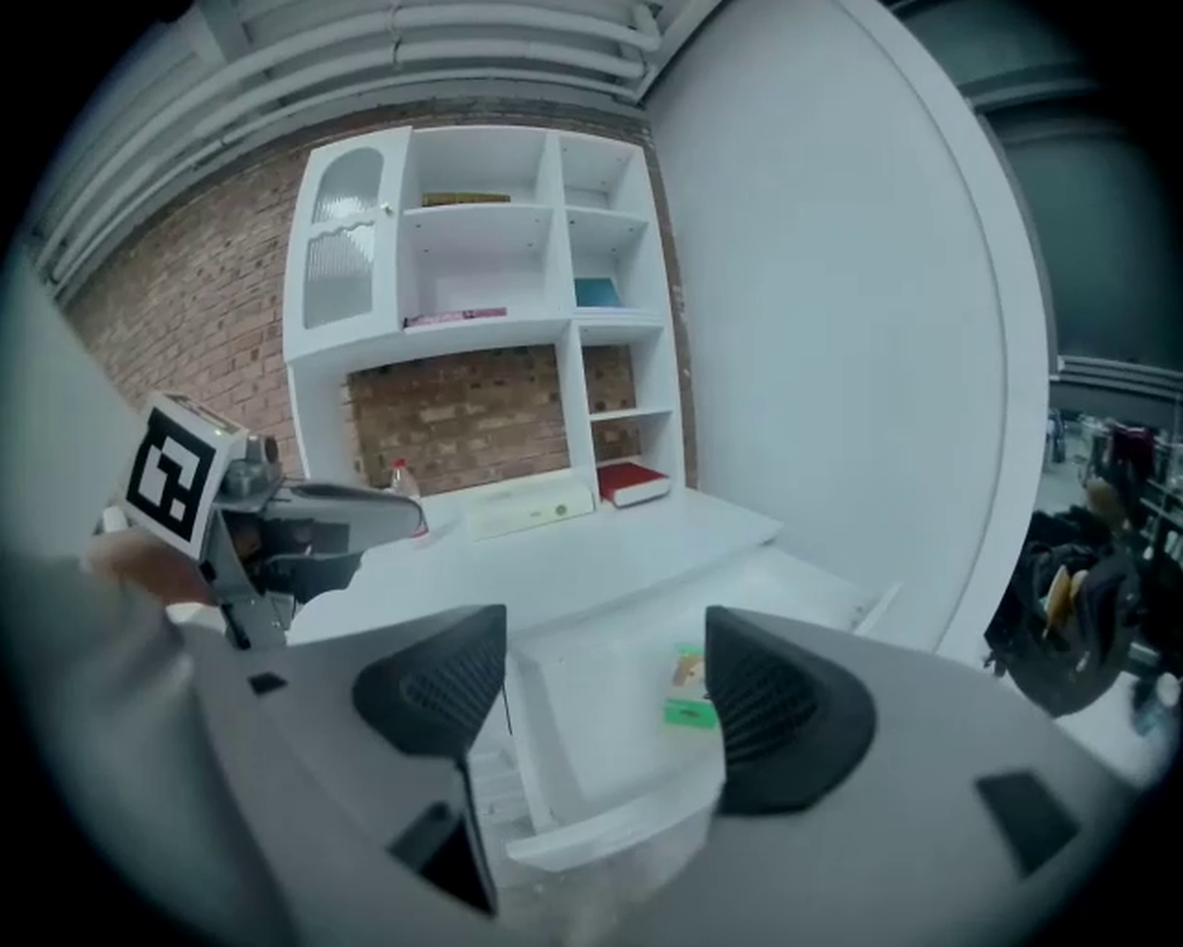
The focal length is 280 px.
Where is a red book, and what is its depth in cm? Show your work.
Pixel: (625, 485)
Edge pixels: (599, 489), (664, 476)
Size in pixels = √((664 − 599)² + (489 − 476)²) = 66 px
Physical size ≈ 18.8 cm
Depth = focal length × physical size ÷ size in pixels = 280 × 18.8 ÷ 66 = 79.8 cm
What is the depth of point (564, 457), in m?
1.034
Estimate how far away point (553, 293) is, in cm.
71.4
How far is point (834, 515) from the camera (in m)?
0.659
